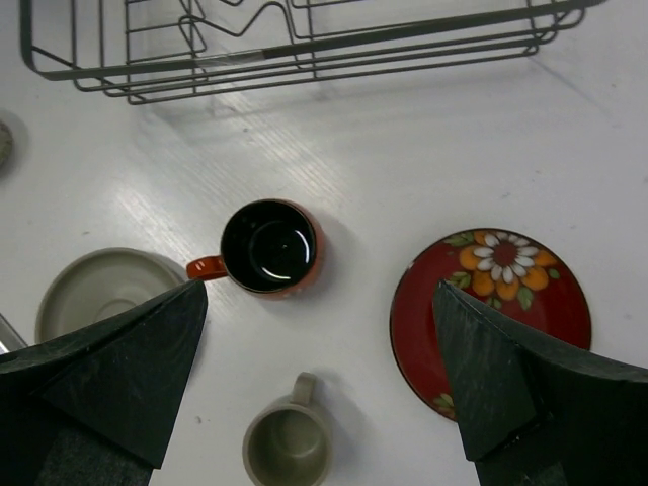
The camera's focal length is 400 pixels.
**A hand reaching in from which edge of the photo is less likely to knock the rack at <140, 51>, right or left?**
right

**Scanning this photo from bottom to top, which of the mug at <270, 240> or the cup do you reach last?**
the mug

